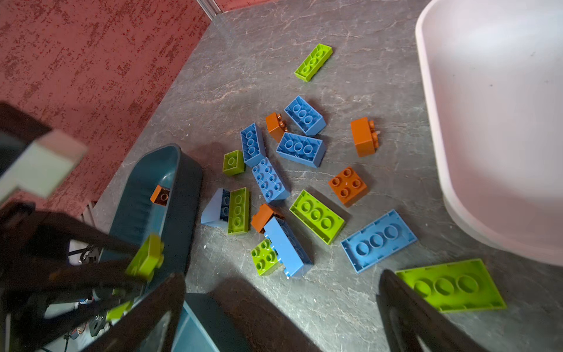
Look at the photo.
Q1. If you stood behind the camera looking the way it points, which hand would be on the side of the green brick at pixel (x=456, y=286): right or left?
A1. right

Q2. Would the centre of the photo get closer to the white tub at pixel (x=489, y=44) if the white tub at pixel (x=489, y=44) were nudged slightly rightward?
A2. no

